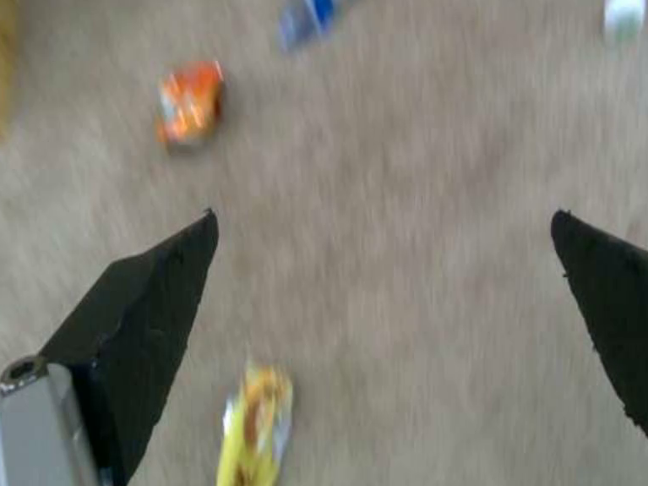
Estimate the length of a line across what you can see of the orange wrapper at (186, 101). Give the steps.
Real span ≈ 6.6 cm
Opposite edges: (160, 100), (221, 104)
Span in the image = sqrt((221 - 160)^2 + (104 - 100)^2) = 61 px
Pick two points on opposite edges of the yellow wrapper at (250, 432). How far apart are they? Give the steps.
Real span ≈ 5.2 cm
Opposite edges: (223, 427), (288, 439)
Span in the image = sqrt((288 - 223)^2 + (439 - 427)^2) = 66 px
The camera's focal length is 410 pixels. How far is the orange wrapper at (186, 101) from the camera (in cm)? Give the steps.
Distance from the camera = focal length * real span / span in the image = 410 * 6.6 / 61 = 44.4 cm
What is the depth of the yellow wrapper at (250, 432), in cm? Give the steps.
Distance from the camera = focal length * real span / span in the image = 410 * 5.2 / 66 = 32.3 cm
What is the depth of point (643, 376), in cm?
8.8
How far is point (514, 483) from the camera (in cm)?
28.7
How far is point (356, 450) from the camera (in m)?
0.317
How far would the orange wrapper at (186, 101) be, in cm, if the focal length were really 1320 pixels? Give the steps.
Distance from the camera = focal length * real span / span in the image = 1320 * 6.6 / 61 = 142.8 cm
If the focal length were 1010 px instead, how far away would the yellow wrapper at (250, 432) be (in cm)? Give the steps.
Distance from the camera = focal length * real span / span in the image = 1010 * 5.2 / 66 = 79.6 cm
